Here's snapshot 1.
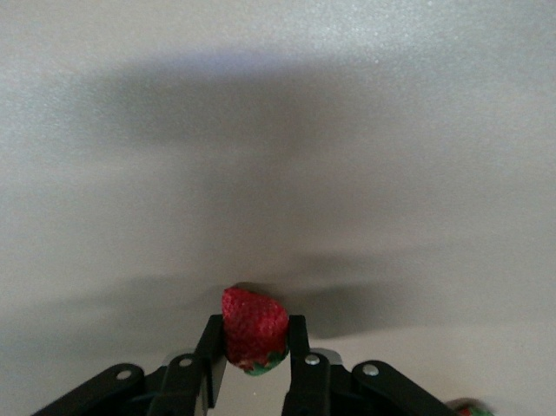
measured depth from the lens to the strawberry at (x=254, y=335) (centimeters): 14.0
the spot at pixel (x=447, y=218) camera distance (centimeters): 13.9
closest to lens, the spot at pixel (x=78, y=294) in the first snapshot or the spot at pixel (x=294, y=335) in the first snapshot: spot at pixel (x=294, y=335) in the first snapshot
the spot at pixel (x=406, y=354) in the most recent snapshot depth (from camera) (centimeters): 16.8
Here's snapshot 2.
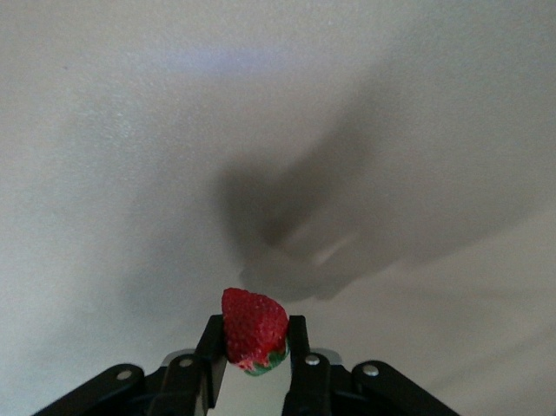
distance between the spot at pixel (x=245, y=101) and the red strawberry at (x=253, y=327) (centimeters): 9.2
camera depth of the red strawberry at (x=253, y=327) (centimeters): 14.1
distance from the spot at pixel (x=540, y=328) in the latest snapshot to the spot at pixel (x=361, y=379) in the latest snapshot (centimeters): 14.8
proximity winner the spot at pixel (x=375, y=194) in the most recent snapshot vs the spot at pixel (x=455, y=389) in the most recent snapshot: spot at pixel (x=375, y=194) in the most recent snapshot
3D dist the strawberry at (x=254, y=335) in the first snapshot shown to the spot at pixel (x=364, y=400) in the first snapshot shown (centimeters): 5.3
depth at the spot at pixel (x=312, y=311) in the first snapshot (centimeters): 16.2
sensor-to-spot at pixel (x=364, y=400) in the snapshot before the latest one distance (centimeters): 10.2
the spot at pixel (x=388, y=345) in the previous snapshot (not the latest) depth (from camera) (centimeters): 16.7
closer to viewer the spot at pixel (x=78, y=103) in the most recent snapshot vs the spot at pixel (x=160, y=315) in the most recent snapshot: spot at pixel (x=78, y=103) in the most recent snapshot
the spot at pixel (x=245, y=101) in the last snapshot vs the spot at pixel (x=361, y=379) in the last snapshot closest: spot at pixel (x=361, y=379) in the last snapshot
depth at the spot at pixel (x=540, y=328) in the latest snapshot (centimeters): 18.8
